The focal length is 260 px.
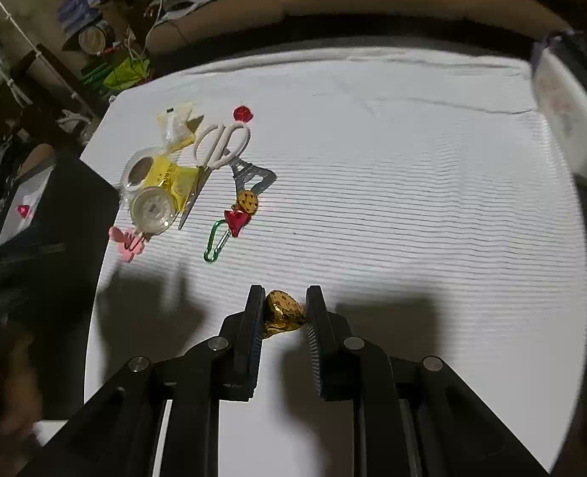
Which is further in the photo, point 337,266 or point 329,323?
point 337,266

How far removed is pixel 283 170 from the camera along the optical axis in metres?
0.256

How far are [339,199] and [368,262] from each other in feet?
0.208

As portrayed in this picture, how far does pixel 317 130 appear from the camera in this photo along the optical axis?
0.266 meters

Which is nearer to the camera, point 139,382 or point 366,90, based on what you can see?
point 139,382

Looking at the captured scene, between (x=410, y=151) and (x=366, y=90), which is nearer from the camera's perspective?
(x=410, y=151)

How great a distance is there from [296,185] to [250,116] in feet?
0.417

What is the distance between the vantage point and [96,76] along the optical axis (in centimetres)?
102.8

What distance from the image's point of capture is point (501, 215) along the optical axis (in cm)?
18.4

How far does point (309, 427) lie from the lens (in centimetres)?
16.3

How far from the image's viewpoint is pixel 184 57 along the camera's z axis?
81.5cm

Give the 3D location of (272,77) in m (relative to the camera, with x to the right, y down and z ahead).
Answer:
(-0.028, -0.229, 0.321)

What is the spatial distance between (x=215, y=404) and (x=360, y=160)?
234 millimetres

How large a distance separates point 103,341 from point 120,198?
19.5 centimetres

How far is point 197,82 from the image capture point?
0.369 m

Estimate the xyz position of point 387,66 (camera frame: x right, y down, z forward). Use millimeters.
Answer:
(129, -229, 281)

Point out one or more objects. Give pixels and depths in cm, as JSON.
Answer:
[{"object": "gold foil sweet", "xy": [282, 313], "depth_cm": 11.6}, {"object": "white cloth", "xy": [412, 209], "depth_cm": 20.9}]

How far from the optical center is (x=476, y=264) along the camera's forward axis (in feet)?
0.584
